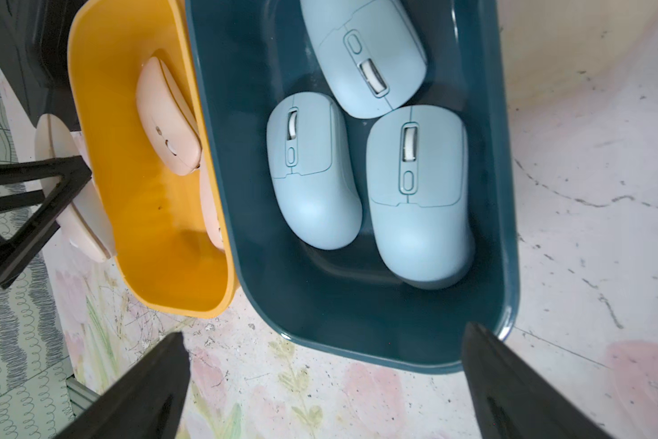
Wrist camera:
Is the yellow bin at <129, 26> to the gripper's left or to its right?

Left.

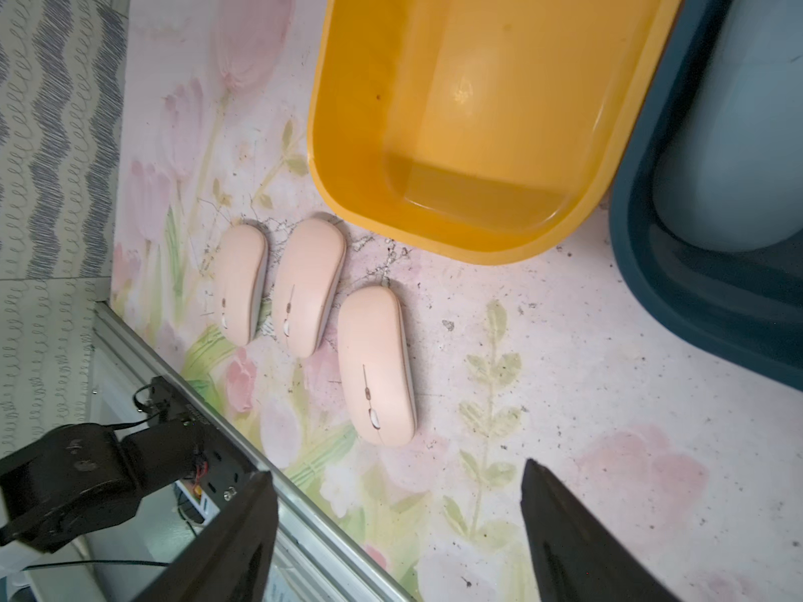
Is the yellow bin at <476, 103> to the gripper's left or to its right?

Right.

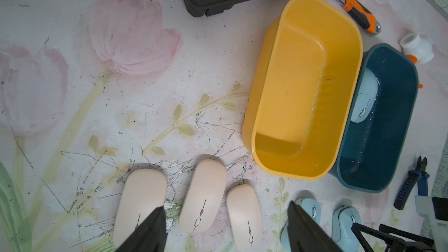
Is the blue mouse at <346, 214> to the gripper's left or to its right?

Right.

